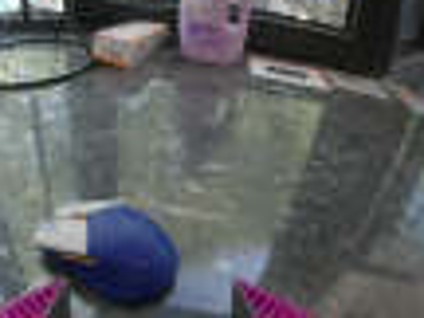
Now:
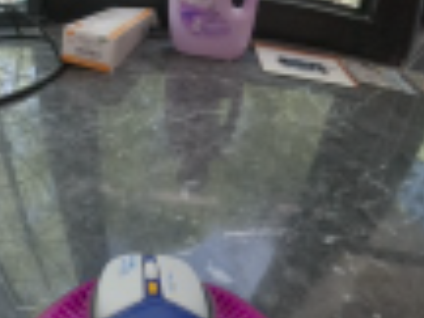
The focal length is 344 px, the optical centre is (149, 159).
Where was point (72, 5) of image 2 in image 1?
[102, 18]
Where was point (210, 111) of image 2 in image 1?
[202, 99]
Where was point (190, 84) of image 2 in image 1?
[192, 83]
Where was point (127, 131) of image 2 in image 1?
[138, 107]
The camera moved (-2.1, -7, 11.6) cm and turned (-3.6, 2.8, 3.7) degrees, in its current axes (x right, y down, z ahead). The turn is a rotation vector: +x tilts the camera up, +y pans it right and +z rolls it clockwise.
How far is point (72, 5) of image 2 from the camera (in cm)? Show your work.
Match in image 1: (102, 18)
Lens distortion: too large to triangulate
Estimated depth ≈ 57.0 cm
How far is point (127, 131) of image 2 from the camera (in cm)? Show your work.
Match in image 1: (138, 107)
Lens distortion: small
Without the rotation = (138, 107) rotated by (3.6, -2.8, -3.7) degrees = (117, 86)
Parallax in y = 86 − 131 = -45 px
Pixels from centre = 86 − 159 = -73 px
Depth = (focal length × move down − pixels from centre × move ahead) / parallax = (344 × (-7) − (-73) × 11.6) / (-45) = (-2408 − (-846.8)) / (-45) = -1561.2 / (-45) = 34.7 cm
